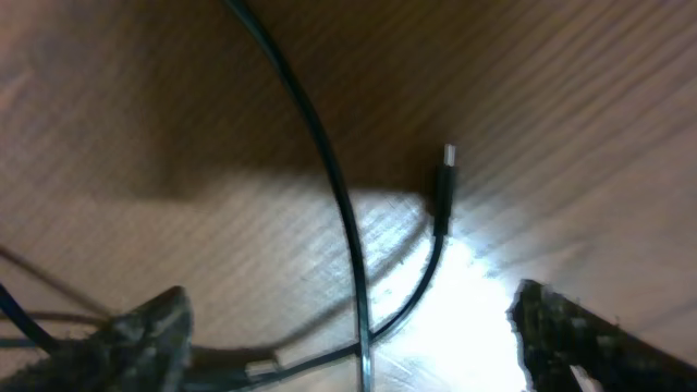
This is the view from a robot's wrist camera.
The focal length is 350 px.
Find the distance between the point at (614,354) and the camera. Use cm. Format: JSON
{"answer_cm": 6.5}
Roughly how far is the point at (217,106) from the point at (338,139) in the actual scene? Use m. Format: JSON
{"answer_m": 0.044}
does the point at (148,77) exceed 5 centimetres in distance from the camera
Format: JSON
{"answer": true}
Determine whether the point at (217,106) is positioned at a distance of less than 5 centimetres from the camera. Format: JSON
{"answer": false}
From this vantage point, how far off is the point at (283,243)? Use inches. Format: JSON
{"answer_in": 5.4}
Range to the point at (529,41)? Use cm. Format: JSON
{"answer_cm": 11.7}
